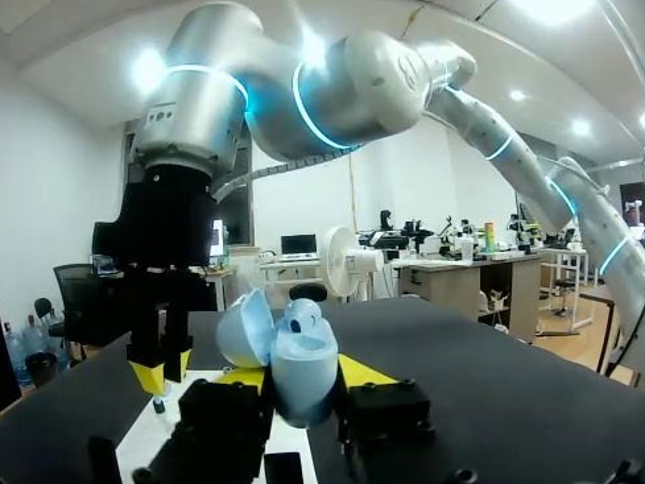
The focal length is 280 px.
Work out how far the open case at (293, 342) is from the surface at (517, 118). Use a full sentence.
The Euclidean distance from the open case at (293, 342) to the surface at (517, 118) measures 413.3 centimetres.
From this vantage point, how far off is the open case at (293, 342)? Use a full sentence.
Looking through the camera, the open case at (293, 342) is about 9.4 centimetres away.
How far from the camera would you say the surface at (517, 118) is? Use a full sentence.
The camera's distance to the surface at (517, 118) comes out to 276.5 centimetres.
